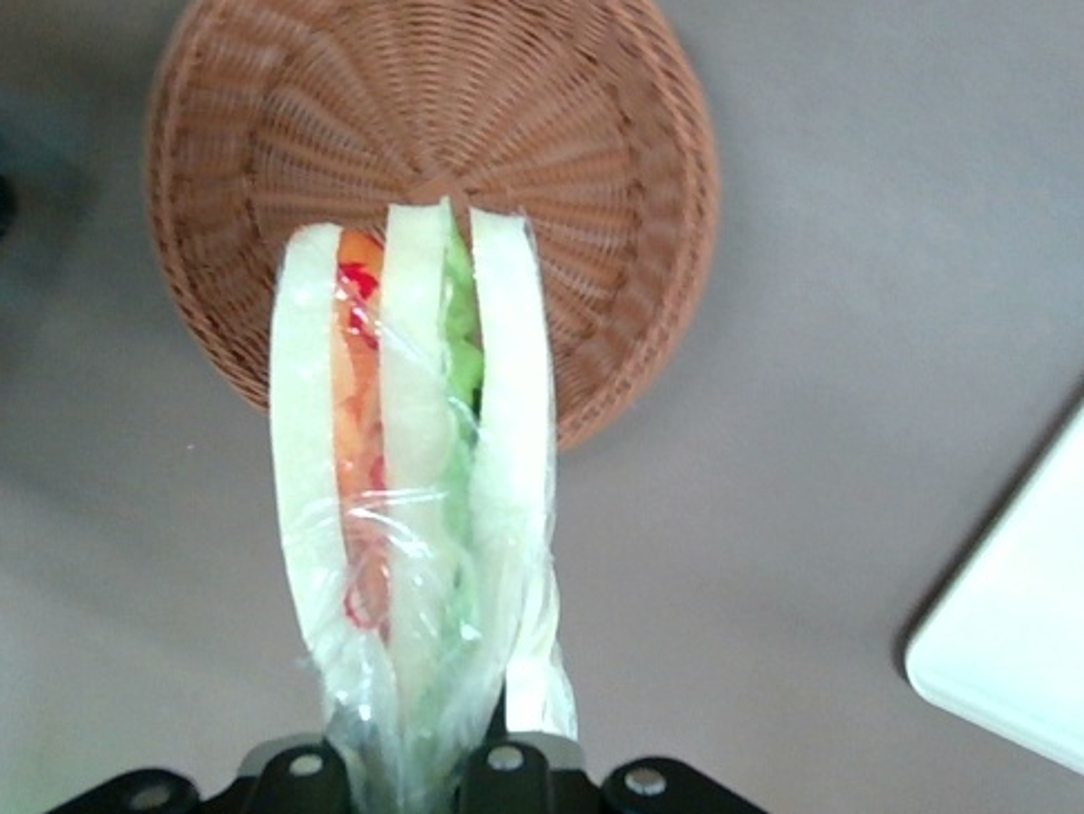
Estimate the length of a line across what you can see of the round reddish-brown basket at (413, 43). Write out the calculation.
Real span: about 28.5 cm
Edge pixels: (153, 122), (717, 192)
Apparent span = sqrt((717 - 153)^2 + (192 - 122)^2) = 568 px
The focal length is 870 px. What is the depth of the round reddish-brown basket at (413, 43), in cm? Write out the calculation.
Distance = focal length * real span / apparent span = 870 * 28.5 / 568 = 43.7 cm
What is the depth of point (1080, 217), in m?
0.471
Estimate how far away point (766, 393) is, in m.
0.513
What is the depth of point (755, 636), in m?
0.563
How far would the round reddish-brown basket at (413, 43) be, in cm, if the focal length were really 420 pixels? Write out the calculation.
Distance = focal length * real span / apparent span = 420 * 28.5 / 568 = 21.1 cm
